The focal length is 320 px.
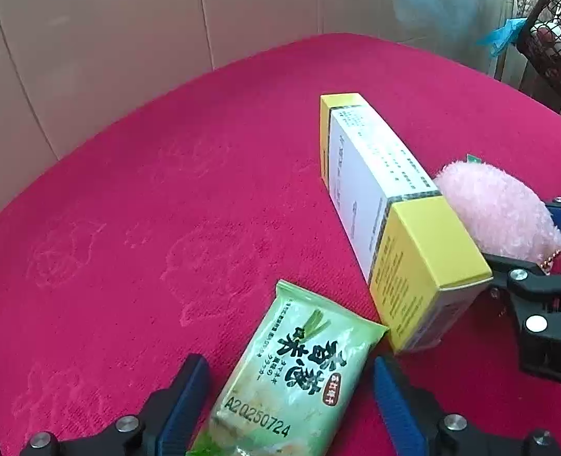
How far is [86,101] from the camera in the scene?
24.0 cm

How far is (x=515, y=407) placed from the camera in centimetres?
9.0

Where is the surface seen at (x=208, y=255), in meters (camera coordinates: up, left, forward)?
(-0.013, 0.035, 0.153)

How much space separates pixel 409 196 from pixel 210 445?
0.347ft

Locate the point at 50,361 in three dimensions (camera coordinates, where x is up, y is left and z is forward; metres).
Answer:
(-0.060, 0.114, 0.116)

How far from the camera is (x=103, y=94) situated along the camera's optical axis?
0.818ft

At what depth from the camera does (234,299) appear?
135mm

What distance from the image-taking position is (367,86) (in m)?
0.281

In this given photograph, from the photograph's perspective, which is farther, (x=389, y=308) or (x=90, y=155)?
(x=90, y=155)

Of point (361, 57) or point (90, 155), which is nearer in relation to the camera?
point (90, 155)

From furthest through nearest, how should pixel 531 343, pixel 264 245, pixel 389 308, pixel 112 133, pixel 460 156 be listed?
pixel 112 133, pixel 460 156, pixel 264 245, pixel 389 308, pixel 531 343

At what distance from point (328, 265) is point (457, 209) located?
2.51 inches

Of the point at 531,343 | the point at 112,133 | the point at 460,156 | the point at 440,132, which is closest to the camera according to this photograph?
the point at 531,343

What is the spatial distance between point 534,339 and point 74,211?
25.0cm

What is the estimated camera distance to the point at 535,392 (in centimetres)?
9.2

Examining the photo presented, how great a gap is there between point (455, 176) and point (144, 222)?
0.164 metres

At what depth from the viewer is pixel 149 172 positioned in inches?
8.09

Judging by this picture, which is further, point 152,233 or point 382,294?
point 152,233

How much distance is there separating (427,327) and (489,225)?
0.053 metres

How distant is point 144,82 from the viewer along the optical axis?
0.908 feet

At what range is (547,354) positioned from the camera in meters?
0.062

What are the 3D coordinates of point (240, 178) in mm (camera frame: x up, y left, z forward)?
(30, 24, 191)

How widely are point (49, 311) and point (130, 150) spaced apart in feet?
0.459
